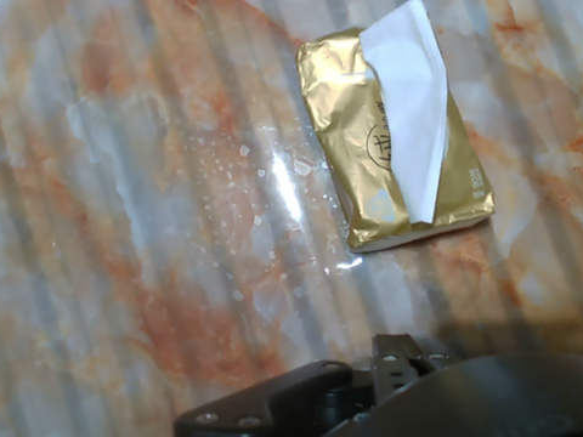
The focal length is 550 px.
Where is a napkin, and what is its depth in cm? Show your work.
Pixel: (400, 47)
Opposite edges: (388, 119), (446, 105)
Apparent span = sqrt((446 - 388)^2 + (119 - 105)^2) = 60 px
Real span ≈ 3.6 cm
Distance = focal length * real span / apparent span = 550 * 3.6 / 60 = 33.0 cm
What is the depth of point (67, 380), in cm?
40.2
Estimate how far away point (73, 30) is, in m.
0.415
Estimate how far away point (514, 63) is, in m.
0.382
